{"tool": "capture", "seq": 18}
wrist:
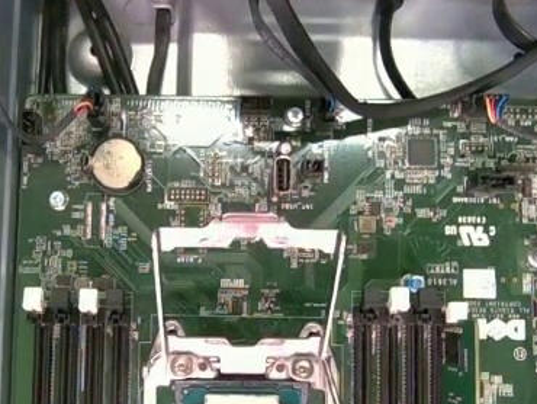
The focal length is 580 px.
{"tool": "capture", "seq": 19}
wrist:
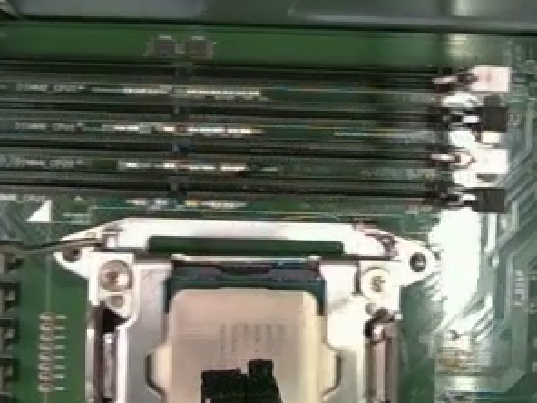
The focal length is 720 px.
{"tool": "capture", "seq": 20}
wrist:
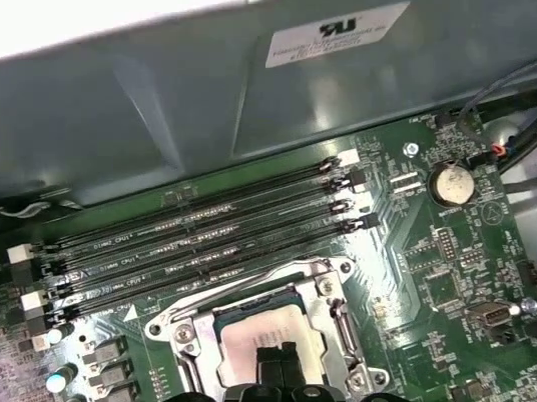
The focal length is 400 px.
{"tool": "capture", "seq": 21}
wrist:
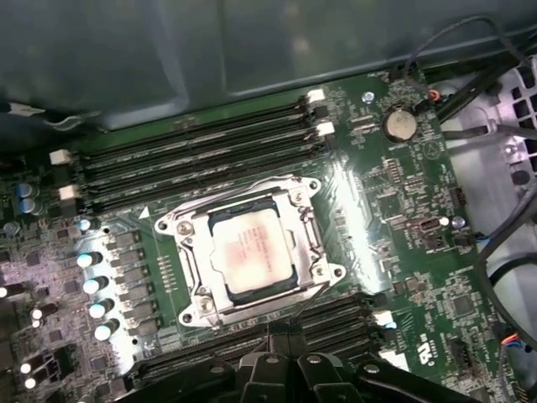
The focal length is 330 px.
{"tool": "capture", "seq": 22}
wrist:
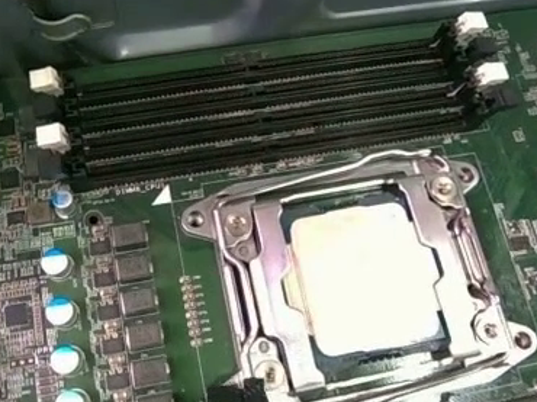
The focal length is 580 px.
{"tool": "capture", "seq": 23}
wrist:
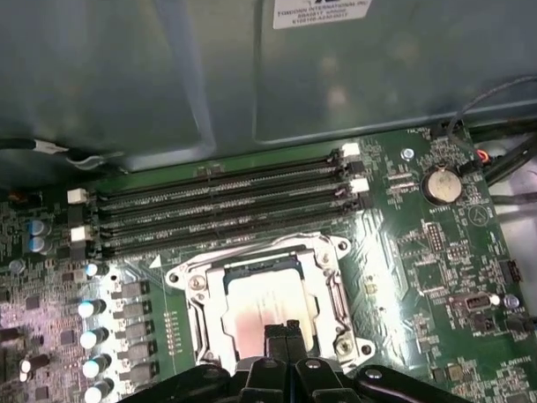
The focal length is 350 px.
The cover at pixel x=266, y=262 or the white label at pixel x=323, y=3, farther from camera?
The cover

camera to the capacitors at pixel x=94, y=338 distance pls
0.171m

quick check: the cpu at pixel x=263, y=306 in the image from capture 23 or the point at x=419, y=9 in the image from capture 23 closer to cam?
The point at x=419, y=9 in the image from capture 23

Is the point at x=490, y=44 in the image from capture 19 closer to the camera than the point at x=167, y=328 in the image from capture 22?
Nope

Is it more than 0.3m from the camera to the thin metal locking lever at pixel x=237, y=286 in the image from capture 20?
Nope

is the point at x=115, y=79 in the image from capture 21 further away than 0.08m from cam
Yep

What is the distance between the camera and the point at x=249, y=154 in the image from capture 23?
0.205m

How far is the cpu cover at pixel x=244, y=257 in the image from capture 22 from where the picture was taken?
0.181m

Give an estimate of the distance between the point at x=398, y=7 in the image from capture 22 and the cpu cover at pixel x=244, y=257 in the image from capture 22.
0.110m

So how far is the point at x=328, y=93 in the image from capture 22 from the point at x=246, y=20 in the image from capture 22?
0.039m

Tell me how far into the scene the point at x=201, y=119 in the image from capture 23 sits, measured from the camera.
0.161m

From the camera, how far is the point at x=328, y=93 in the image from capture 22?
0.205m

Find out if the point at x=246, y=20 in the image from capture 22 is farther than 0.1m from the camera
Yep

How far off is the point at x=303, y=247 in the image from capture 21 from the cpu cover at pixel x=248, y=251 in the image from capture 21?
0.033m

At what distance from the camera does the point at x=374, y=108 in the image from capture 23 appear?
0.184m

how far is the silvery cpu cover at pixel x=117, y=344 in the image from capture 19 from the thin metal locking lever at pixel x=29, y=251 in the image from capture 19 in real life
0.034m

